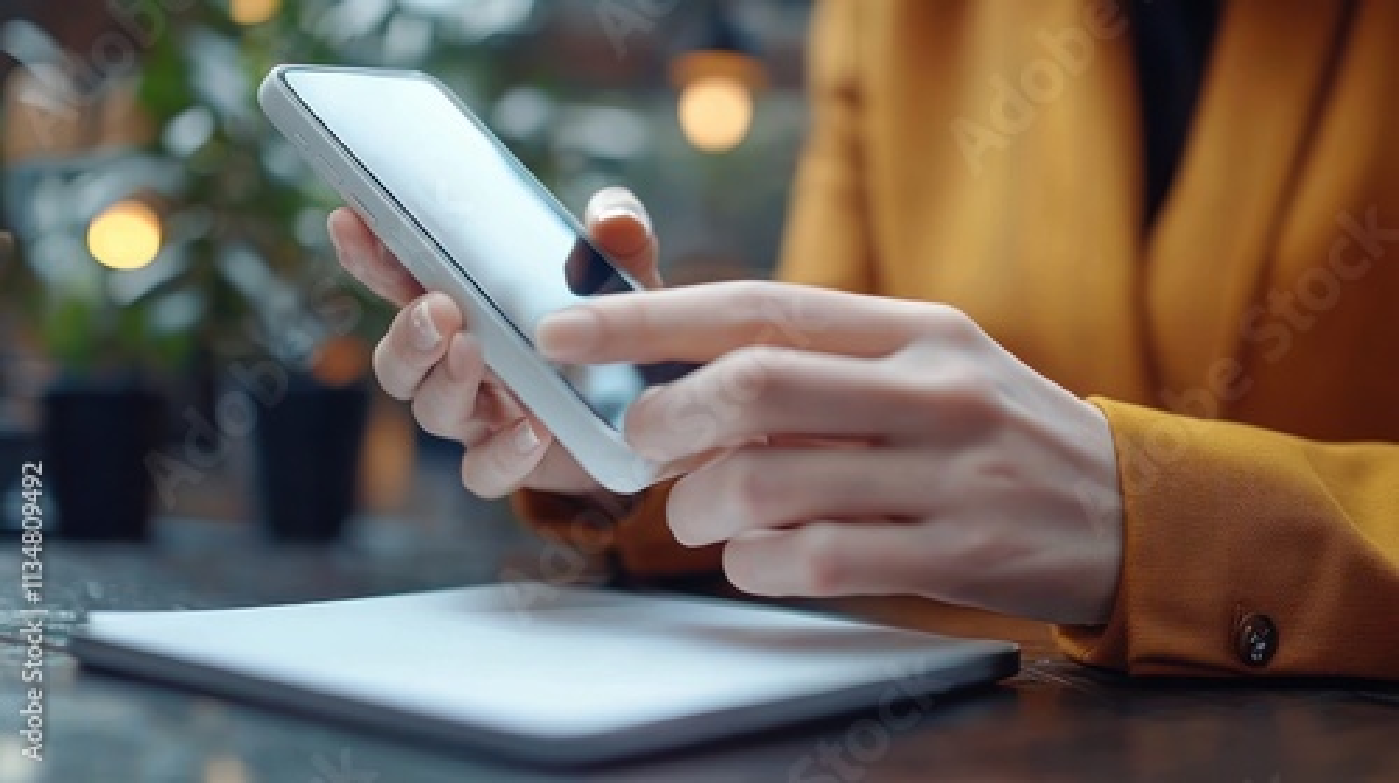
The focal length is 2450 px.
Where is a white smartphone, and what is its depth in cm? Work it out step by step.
Location: (471, 239)
Opposite edges: (309, 65), (656, 479)
Span in the image = √((656 − 309)² + (479 − 65)²) = 540 px
Actual span ≈ 14.0 cm
Depth = focal length × actual span / span in the image = 2450 × 14.0 / 540 = 63.5 cm
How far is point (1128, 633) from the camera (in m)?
0.62
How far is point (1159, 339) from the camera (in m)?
0.88
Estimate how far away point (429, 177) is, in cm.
64.0
